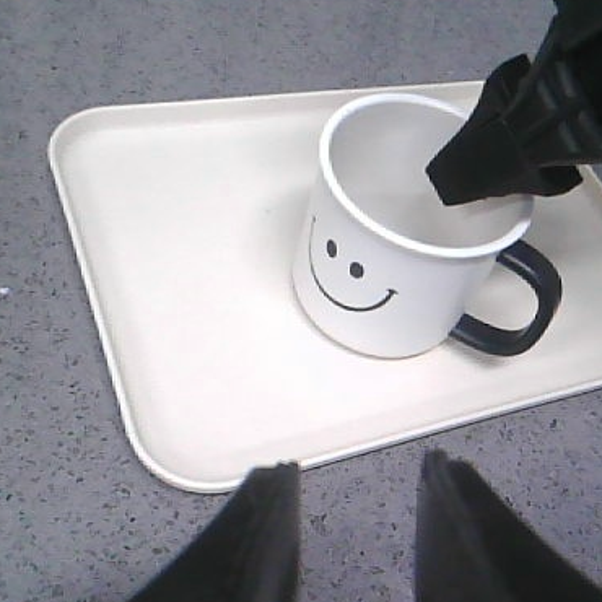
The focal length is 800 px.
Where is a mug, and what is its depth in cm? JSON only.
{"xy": [389, 267], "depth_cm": 31.5}
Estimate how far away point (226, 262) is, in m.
0.391
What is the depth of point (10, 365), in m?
0.334
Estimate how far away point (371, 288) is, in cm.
32.9
